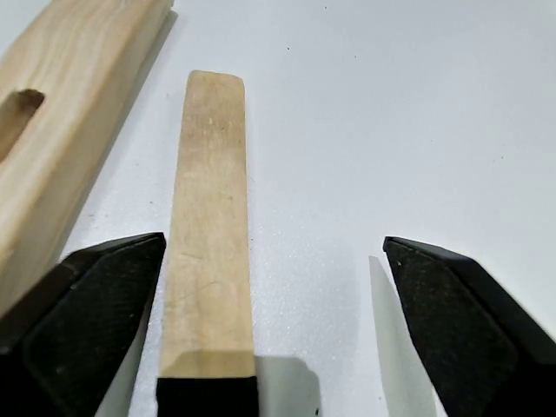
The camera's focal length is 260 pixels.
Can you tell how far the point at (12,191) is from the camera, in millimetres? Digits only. 71
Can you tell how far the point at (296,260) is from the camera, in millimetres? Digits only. 102
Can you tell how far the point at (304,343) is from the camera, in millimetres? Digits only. 90
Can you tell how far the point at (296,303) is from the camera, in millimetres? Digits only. 96
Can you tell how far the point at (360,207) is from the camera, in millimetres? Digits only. 117
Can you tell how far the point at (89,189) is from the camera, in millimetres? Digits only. 98
